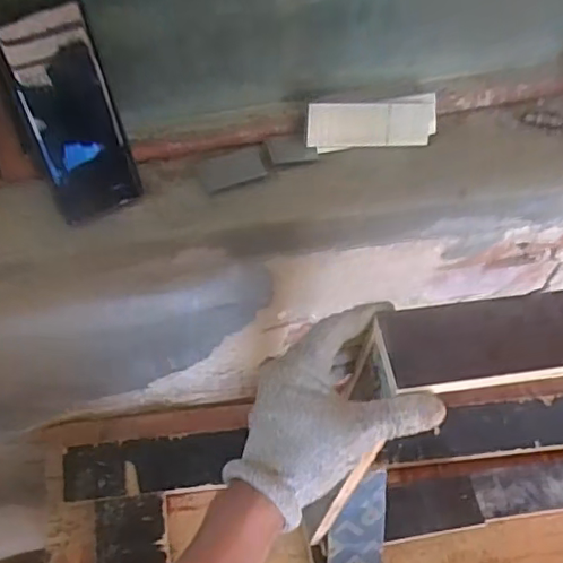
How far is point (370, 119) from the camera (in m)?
0.599
